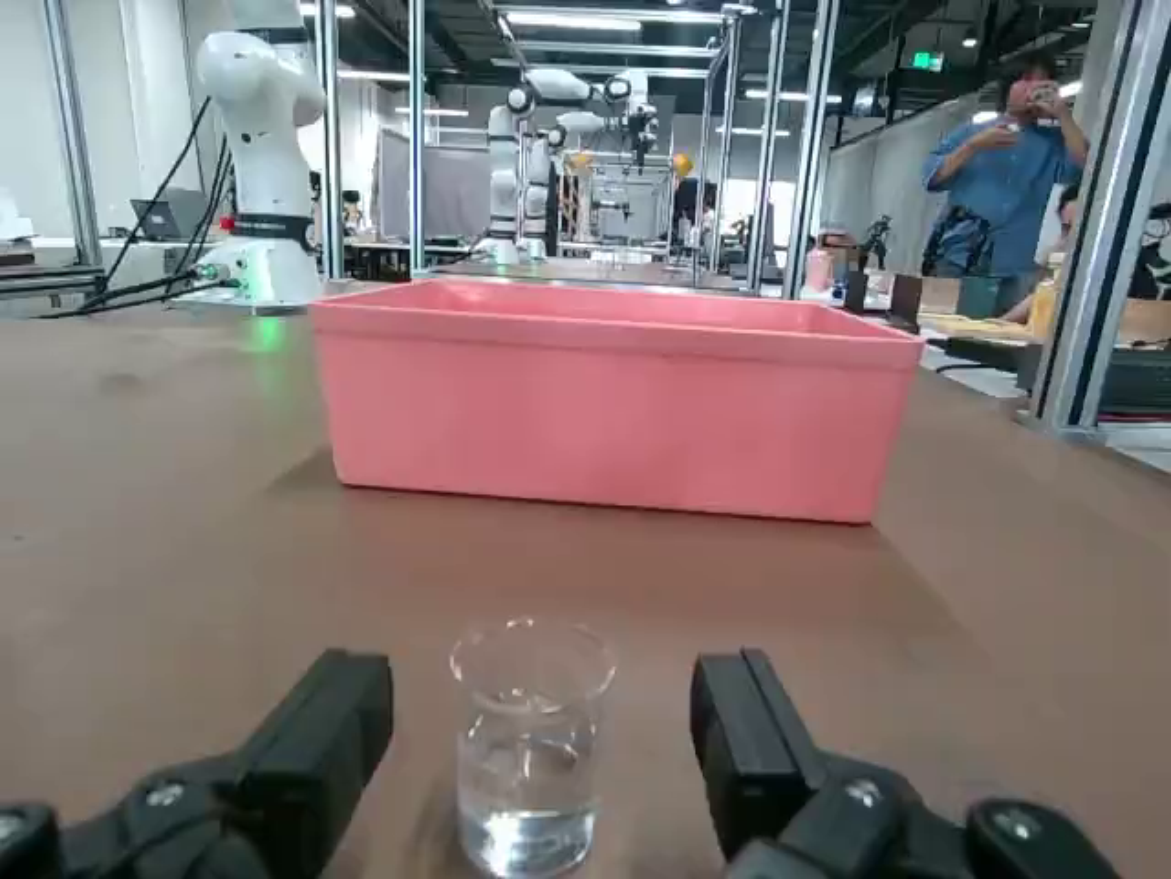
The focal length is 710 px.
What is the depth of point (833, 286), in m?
2.721
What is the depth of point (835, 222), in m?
5.747
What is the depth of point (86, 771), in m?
0.184
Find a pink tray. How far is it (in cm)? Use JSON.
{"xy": [632, 398], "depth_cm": 36.5}
